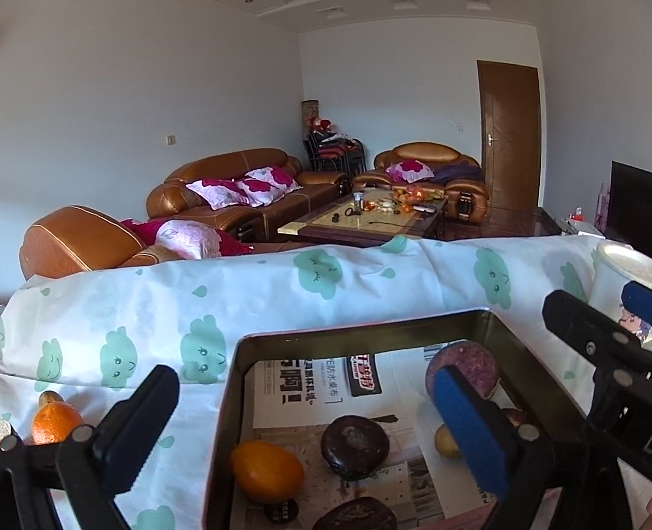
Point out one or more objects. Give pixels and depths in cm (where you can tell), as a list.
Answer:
- purple round fruit [466, 369]
- pink-rimmed metal tin [234, 379]: 17.5 cm
- orange fruit [267, 470]: 12.3 cm

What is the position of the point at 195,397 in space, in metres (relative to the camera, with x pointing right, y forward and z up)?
(-0.099, 0.203, -0.101)

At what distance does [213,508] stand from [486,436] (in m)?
0.113

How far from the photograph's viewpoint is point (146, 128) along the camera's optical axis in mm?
2115

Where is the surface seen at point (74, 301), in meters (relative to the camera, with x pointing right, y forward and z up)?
(-0.267, 0.244, -0.035)

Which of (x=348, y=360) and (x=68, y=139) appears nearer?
(x=348, y=360)

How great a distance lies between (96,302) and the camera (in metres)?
0.249

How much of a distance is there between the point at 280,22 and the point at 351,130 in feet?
6.443

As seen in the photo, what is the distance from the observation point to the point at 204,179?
2291mm

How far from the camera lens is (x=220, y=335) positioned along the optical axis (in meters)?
0.246

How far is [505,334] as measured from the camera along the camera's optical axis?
0.645 ft

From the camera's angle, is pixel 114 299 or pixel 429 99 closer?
pixel 114 299

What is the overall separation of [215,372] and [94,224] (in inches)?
43.82

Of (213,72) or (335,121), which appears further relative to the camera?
(335,121)

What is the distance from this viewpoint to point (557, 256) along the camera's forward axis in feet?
0.956

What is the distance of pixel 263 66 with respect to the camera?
10.918ft

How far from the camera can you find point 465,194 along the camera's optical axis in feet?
9.617

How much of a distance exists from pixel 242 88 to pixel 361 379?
3.727m
